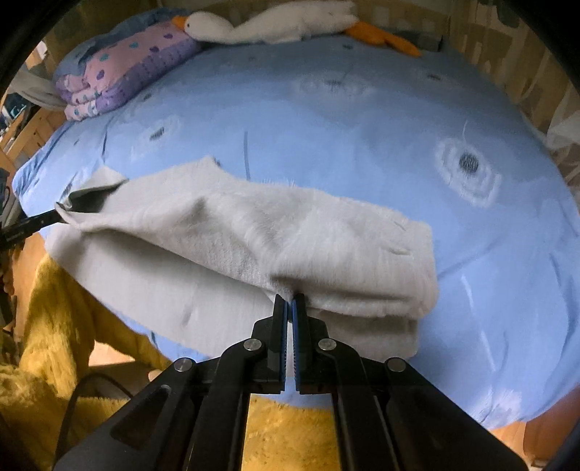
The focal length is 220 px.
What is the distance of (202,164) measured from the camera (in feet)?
0.90

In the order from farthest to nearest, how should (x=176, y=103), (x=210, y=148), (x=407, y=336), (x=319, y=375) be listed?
(x=176, y=103) → (x=210, y=148) → (x=407, y=336) → (x=319, y=375)

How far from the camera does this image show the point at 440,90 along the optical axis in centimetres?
36.5

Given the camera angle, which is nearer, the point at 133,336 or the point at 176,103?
the point at 133,336

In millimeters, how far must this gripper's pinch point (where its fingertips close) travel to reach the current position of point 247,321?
76

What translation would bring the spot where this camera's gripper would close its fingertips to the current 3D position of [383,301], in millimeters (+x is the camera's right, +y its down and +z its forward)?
(58, 1, 0)

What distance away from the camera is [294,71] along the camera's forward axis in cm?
42.9

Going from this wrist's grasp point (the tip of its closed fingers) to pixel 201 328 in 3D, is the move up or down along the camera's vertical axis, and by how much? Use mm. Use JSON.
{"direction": "down", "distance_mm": 44}

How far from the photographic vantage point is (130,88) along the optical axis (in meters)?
0.49

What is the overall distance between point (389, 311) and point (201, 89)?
603 mm

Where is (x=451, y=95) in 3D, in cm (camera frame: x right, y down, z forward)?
(39.3, -35.9, 34.9)

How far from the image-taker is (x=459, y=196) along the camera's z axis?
0.23 metres

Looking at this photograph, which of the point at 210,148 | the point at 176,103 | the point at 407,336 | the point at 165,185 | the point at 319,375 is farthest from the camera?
the point at 176,103

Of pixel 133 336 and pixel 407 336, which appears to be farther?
pixel 133 336

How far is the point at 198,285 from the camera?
20.3 cm

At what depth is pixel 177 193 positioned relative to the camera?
256mm

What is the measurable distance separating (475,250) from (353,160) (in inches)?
7.57

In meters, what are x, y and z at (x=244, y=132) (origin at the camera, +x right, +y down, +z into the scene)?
(-0.074, -0.175, 0.318)

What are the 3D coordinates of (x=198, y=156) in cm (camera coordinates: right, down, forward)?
(-14.2, -13.1, 30.3)

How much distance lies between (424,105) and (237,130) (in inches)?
14.30

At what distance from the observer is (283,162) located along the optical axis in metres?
0.28

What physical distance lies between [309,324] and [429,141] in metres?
0.34

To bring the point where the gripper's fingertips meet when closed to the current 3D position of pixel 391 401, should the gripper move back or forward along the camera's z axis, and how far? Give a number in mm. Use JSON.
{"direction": "back", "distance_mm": 79}

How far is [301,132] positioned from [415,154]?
0.558 ft

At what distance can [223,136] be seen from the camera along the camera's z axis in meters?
0.32

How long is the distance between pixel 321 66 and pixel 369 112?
26.8 centimetres

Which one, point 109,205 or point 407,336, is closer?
point 407,336
